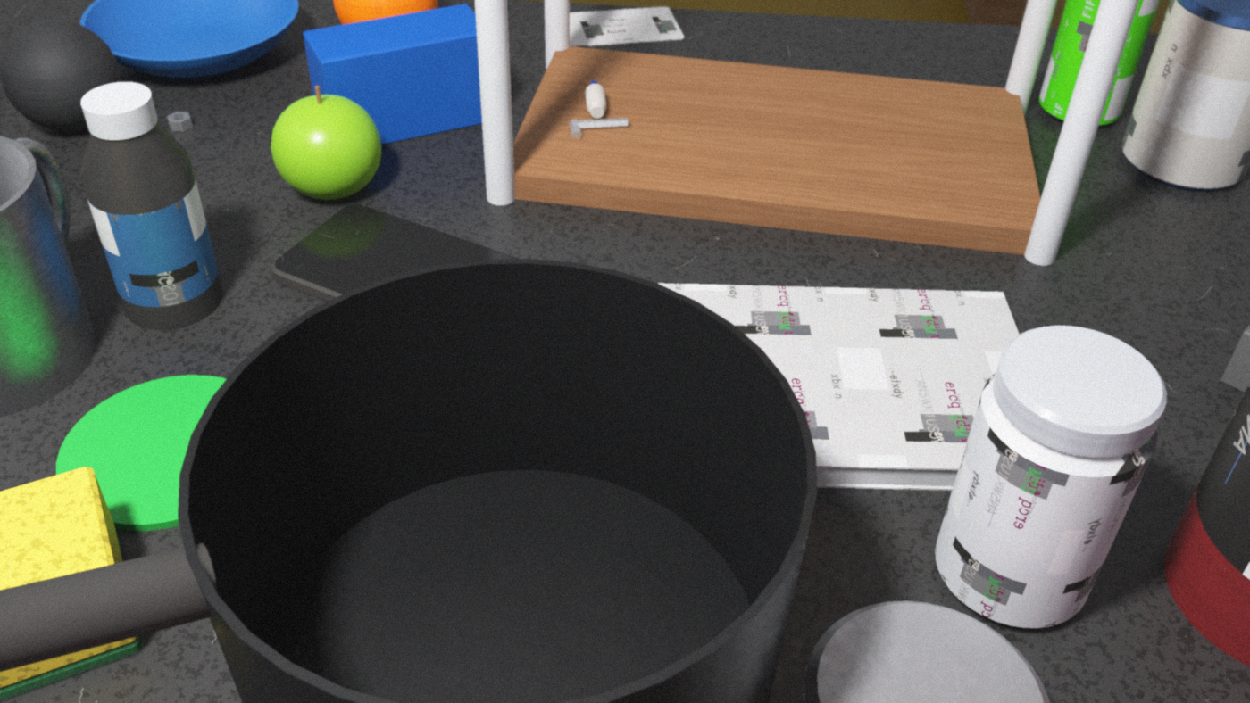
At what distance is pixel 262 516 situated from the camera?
431mm

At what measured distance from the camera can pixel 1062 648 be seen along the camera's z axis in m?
0.460

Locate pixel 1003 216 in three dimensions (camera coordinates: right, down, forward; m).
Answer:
(0.212, -0.076, 0.660)

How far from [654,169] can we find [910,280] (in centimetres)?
16.1

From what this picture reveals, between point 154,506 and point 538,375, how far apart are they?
0.174m

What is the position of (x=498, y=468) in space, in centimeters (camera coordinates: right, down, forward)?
(-5.6, 5.2, 51.8)

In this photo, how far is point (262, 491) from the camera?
427 mm

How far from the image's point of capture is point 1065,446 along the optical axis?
401 mm

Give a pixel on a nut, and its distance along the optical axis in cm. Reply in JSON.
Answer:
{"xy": [179, 121], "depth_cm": 73.5}

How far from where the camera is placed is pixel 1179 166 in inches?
27.73

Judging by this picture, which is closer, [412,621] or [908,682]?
[908,682]

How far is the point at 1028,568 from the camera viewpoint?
438mm

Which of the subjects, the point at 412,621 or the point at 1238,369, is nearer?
the point at 412,621

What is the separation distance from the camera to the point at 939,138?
0.723 meters

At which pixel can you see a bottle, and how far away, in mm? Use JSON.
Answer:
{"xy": [147, 210], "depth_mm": 548}

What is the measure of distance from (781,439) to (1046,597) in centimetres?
13.0

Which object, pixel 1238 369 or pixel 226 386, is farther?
pixel 1238 369

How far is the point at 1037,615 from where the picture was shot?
454mm

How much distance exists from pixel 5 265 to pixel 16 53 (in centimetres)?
24.8
